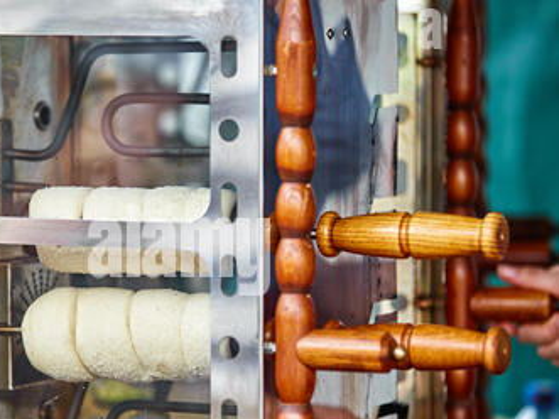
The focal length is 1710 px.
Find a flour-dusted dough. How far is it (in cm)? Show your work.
Position in the image: (54, 337)
Edges: (46, 293), (63, 380)
Span in the image = √((63 − 46)² + (380 − 293)²) = 89 px
Real span ≈ 8.3 cm
Depth = focal length × real span / span in the image = 1710 × 8.3 / 89 = 159.5 cm
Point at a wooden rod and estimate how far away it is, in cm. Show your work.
Position in the image: (414, 235)
Edges: (316, 233), (507, 237)
Span in the image = √((507 − 316)² + (237 − 233)²) = 191 px
Real span ≈ 16.7 cm
Depth = focal length × real span / span in the image = 1710 × 16.7 / 191 = 149.5 cm
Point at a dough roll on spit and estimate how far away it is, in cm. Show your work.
Position in the image: (124, 212)
Edges: (31, 217), (230, 215)
Span in the image = √((230 − 31)² + (217 − 215)²) = 199 px
Real span ≈ 18.0 cm
Depth = focal length × real span / span in the image = 1710 × 18.0 / 199 = 154.7 cm
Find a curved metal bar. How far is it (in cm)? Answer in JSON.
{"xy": [75, 98], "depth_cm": 166.6}
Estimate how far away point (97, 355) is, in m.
1.57
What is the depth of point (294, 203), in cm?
148.6
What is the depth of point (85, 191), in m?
1.58
